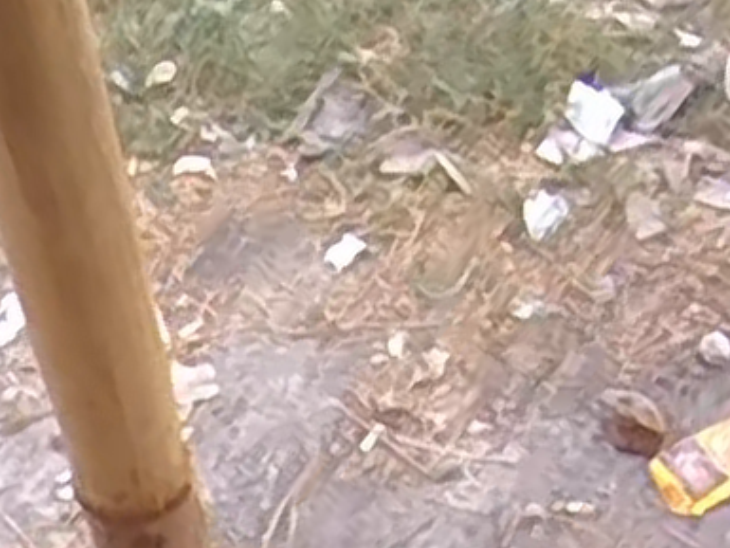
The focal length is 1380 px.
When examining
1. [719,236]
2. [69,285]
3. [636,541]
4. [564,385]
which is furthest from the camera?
[719,236]

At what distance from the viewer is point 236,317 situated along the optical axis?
4.233 ft

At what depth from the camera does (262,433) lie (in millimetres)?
1187

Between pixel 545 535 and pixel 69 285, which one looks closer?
pixel 69 285

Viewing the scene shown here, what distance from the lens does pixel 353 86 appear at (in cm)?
149.4

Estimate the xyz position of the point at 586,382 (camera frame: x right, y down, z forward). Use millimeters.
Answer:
(188, 91, 1185)

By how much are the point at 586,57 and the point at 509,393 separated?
465mm

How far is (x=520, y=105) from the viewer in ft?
4.742

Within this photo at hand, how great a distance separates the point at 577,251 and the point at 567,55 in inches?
11.30

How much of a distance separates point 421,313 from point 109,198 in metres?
0.870

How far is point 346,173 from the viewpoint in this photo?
1419 mm

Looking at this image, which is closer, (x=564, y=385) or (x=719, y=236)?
(x=564, y=385)

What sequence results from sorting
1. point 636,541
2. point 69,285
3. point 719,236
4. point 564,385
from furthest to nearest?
point 719,236
point 564,385
point 636,541
point 69,285

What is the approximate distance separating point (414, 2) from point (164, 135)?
0.343 meters

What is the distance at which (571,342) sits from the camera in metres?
1.232

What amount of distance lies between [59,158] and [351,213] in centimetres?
98.0

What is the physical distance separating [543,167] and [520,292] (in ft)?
0.584

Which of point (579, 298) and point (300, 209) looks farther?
point (300, 209)

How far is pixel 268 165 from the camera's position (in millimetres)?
1453

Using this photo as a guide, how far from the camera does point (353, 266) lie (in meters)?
1.319

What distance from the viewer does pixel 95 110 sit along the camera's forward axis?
40.5 centimetres

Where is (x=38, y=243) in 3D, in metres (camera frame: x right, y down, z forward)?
(-0.100, -0.009, 0.421)

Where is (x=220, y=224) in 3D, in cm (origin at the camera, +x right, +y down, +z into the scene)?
(-14.7, -5.0, 140.2)
